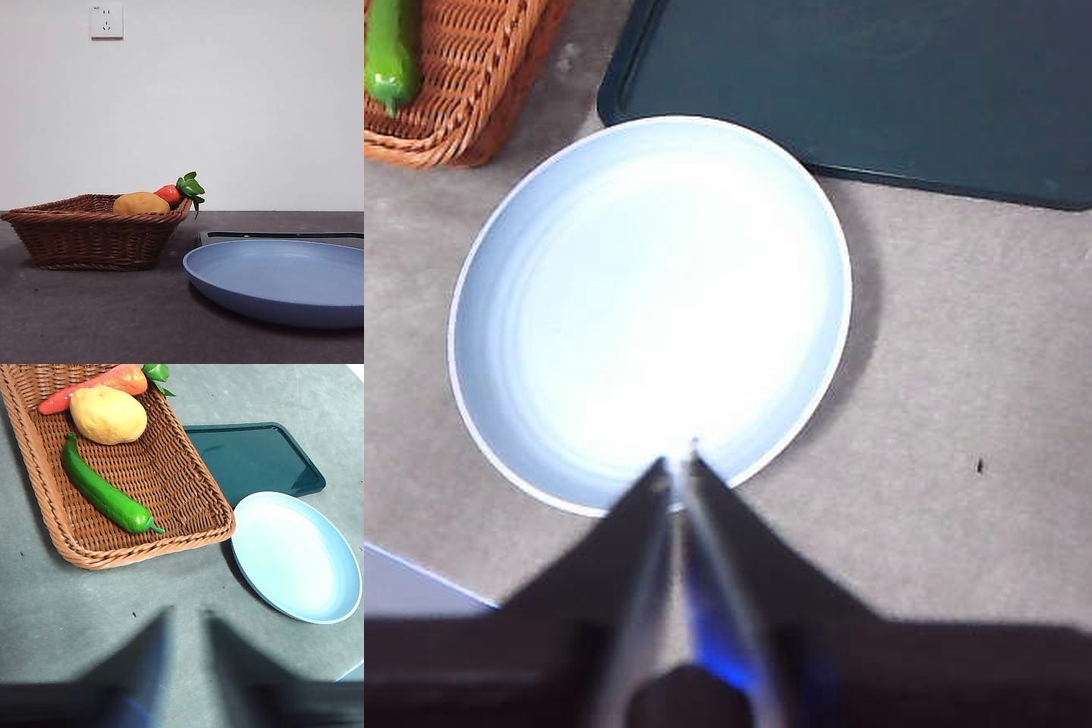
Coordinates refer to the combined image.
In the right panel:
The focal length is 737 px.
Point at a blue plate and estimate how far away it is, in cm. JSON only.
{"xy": [550, 287], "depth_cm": 38.9}
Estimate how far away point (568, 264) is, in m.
0.390
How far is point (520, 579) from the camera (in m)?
0.343
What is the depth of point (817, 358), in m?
0.328
